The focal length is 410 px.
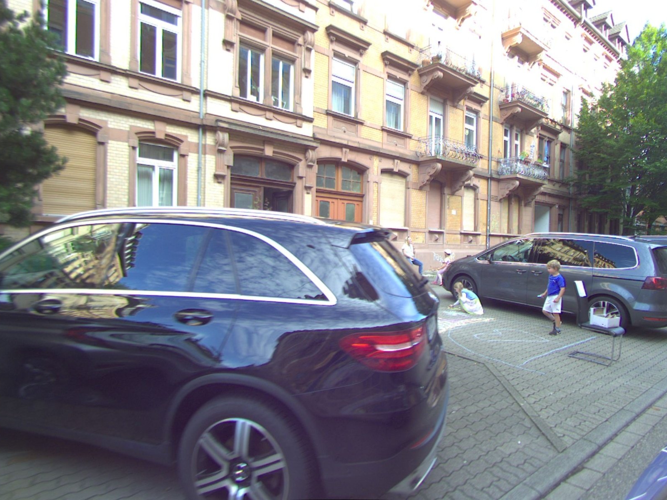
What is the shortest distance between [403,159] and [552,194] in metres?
13.6

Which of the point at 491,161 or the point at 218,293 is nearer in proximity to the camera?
the point at 218,293

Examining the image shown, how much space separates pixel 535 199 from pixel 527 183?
1535 mm

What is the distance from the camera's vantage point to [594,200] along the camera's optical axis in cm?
2436

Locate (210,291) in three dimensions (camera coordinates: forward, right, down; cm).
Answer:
(328, -96, 31)

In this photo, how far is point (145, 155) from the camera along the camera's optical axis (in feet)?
37.0

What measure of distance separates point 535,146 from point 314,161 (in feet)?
52.5

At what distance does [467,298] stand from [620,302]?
2.59 meters

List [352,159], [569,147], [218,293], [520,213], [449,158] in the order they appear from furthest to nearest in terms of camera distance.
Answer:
[569,147]
[520,213]
[449,158]
[352,159]
[218,293]

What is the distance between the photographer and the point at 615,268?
23.3 feet

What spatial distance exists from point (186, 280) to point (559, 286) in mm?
6431

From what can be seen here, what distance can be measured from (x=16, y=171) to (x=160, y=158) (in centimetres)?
498

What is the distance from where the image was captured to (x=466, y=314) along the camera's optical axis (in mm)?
8055

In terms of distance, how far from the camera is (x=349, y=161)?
1516cm

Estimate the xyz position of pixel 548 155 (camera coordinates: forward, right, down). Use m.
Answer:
(25.90, 13.67, -5.78)

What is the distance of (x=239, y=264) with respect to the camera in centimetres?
222

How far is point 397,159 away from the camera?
1640 cm

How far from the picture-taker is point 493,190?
20.9 m

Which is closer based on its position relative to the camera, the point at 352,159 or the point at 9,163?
the point at 9,163

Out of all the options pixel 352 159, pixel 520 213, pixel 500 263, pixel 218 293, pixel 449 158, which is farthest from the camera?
pixel 520 213

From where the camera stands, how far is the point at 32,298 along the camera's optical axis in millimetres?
2610

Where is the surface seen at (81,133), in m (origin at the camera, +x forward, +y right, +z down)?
(10.00, -6.02, -2.69)

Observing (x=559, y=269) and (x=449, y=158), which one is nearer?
(x=559, y=269)
